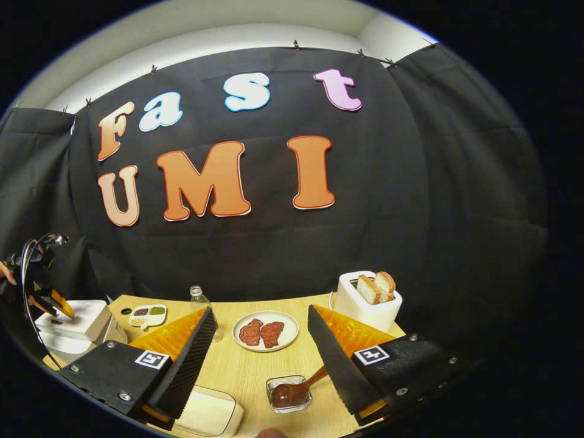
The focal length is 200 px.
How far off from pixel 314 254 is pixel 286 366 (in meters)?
0.48

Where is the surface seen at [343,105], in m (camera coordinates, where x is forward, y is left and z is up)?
(0.687, -0.245, 0.542)

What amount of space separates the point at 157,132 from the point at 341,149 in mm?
759

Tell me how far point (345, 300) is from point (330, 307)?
0.16m

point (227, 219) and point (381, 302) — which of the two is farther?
point (227, 219)

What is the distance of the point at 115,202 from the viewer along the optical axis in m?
0.62

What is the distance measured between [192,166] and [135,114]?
0.45 meters

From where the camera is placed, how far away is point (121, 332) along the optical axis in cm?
30.9

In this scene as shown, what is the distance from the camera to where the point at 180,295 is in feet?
2.38

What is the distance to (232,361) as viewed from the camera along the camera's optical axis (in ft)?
1.22

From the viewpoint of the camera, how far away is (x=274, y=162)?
691 millimetres

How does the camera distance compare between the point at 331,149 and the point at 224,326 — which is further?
the point at 331,149

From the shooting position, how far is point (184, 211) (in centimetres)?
67.2

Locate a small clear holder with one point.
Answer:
(279, 407)

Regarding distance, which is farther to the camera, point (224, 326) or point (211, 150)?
point (211, 150)

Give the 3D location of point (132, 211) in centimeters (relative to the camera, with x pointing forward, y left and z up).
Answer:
(63.8, 67.9, 4.2)

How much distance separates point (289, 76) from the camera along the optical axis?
64.4cm

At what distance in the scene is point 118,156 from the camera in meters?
0.57

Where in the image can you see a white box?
(210, 413)
